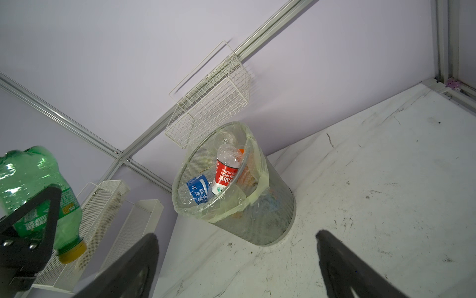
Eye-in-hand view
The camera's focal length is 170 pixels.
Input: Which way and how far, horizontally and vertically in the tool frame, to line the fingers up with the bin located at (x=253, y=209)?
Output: right by 1.8 inches, down by 8.4 inches
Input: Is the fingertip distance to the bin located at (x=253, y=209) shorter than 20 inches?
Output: yes
